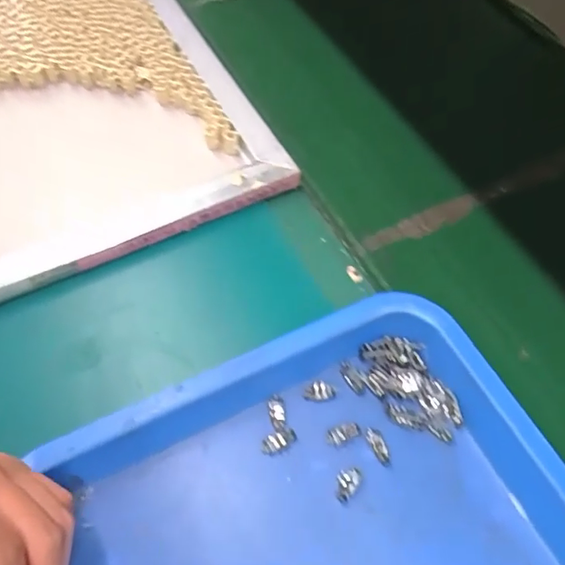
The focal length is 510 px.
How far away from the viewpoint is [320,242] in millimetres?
459

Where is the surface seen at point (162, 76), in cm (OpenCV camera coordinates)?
(-12.8, -22.0, 54.4)

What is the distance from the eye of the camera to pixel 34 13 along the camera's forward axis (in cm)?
60.3

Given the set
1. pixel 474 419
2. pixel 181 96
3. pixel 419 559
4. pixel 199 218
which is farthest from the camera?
pixel 181 96

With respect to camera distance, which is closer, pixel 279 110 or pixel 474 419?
pixel 474 419

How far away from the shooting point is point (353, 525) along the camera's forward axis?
1.100 ft

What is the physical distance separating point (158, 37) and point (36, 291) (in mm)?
323

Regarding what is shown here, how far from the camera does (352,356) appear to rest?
1.287 feet

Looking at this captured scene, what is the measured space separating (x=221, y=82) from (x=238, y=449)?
1.284 feet

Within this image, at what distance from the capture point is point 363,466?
352mm

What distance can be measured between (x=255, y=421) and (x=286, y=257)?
15.4cm

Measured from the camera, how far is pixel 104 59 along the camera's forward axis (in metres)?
0.557

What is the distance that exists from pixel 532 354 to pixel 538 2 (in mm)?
813

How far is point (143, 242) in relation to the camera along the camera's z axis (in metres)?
0.445

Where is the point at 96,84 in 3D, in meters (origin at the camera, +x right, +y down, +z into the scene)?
(-0.203, -0.217, 0.557)

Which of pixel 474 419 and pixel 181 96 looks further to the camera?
pixel 181 96

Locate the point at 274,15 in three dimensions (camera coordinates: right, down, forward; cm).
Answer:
(-1.1, -35.2, 67.2)

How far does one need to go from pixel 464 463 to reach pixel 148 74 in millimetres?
488

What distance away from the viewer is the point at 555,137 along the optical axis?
0.605 m

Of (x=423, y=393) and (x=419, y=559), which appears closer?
(x=419, y=559)

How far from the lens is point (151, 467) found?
1.153 feet

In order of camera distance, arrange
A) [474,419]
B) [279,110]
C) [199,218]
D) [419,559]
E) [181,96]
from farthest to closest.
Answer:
[279,110], [181,96], [199,218], [474,419], [419,559]

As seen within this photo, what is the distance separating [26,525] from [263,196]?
32.2cm
